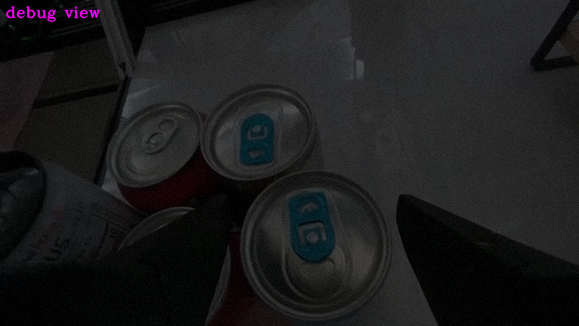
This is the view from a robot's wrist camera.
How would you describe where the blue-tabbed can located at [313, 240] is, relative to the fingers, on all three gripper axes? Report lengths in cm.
Left 0.1 cm, then down 0.5 cm, then back 1.1 cm
